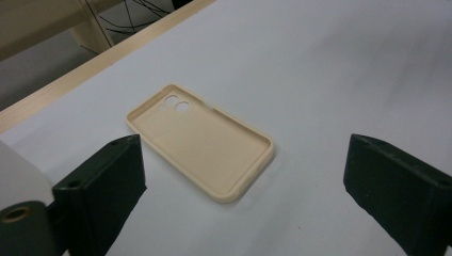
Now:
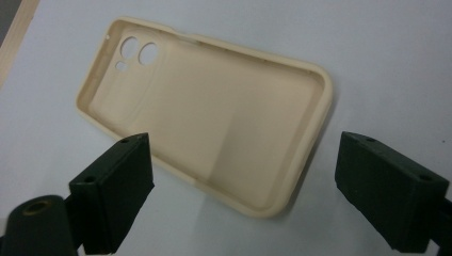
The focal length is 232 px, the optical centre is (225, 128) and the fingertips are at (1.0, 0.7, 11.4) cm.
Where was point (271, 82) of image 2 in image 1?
[245, 139]
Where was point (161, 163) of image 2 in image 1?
[170, 160]
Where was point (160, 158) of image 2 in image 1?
[170, 157]
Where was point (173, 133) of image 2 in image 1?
[181, 148]
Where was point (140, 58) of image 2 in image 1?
[176, 107]
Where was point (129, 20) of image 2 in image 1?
[178, 87]
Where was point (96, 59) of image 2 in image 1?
[149, 98]
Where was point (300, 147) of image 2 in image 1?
[250, 172]
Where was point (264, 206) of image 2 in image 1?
[222, 195]
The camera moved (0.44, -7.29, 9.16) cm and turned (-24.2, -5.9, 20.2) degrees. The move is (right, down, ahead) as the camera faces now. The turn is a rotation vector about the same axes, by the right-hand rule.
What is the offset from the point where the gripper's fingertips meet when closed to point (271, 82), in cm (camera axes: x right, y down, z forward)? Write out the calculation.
In image 1: (245, 139)
Lens distortion: small
Without the rotation = (245, 139) rotated by (24.2, 5.9, -20.2) degrees = (256, 25)
Disparity in y = 25 - 82 = -57 px
Pixels from centre = 25 - 128 = -103 px
Depth = (focal length · move down - pixels from centre · move ahead) / disparity = (232 · (-7.29) - (-103) · 9.16) / (-57) = (-1691.28 - (-943.48)) / (-57) = -747.8 / (-57) = 13.1 cm
Right of the camera = (x - centre x) · depth / focal length = (271 - 225) · 13.1 / 232 = 2.6 cm
Down from the camera = (y - centre y) · depth / focal length = (82 - 128) · 13.1 / 232 = -2.6 cm
Offset = (right, down, depth) - fingertips = (2.6, -2.6, 13.1) - (1.0, 0.7, 11.4) = (1.6, -3.3, 1.7) cm
Would the fingertips close on that exact spot? no
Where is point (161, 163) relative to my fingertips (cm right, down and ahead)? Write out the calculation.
In image 1: (170, 160)
Lens distortion: small
Without the rotation = (170, 160) rotated by (24.2, 5.9, -20.2) degrees = (191, 76)
Disparity in y = 76 - 163 = -87 px
Pixels from centre = 76 - 128 = -52 px
Depth = (focal length · move down - pixels from centre · move ahead) / disparity = (232 · (-7.29) - (-52) · 9.16) / (-87) = (-1691.28 - (-476.32)) / (-87) = -1214.96 / (-87) = 14.0 cm
Right of the camera = (x - centre x) · depth / focal length = (161 - 225) · 14.0 / 232 = -3.9 cm
Down from the camera = (y - centre y) · depth / focal length = (163 - 128) · 14.0 / 232 = 2.1 cm
Offset = (right, down, depth) - fingertips = (-3.9, 2.1, 14.0) - (1.0, 0.7, 11.4) = (-4.9, 1.4, 2.6) cm
Would the fingertips close on that exact spot? no
